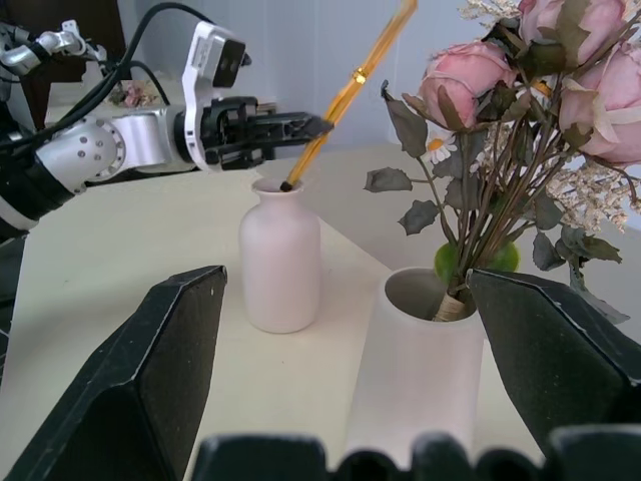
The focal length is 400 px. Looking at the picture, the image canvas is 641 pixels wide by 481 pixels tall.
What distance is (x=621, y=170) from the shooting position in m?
0.160

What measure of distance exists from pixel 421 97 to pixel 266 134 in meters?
0.161

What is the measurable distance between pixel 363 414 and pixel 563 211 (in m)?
0.156

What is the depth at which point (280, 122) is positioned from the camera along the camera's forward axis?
0.320 m

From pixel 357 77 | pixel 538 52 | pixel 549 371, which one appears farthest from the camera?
pixel 357 77

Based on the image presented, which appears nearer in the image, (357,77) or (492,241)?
(492,241)

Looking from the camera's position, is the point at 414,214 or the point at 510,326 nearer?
the point at 510,326

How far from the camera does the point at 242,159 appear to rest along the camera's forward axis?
343 millimetres

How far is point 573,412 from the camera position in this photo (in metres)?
0.065

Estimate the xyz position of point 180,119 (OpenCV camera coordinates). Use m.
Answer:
(-0.116, -0.104, 0.339)

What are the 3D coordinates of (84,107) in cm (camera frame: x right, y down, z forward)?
(-18.9, -10.9, 32.1)

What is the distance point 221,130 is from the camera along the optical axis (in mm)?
325

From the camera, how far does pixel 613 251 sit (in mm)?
164

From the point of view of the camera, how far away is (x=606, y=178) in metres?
0.170

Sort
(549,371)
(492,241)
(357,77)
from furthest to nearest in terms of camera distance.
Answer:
(357,77) > (492,241) > (549,371)

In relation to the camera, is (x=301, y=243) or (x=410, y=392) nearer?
(x=410, y=392)

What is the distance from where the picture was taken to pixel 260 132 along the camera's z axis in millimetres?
328

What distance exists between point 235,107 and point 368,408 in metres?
0.244

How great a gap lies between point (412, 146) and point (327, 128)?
123 mm

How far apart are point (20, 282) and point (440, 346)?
0.482 m

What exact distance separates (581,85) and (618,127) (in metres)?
0.020

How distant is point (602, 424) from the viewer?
0.060 m

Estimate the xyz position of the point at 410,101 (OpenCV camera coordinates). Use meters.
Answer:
(0.049, -0.072, 0.204)
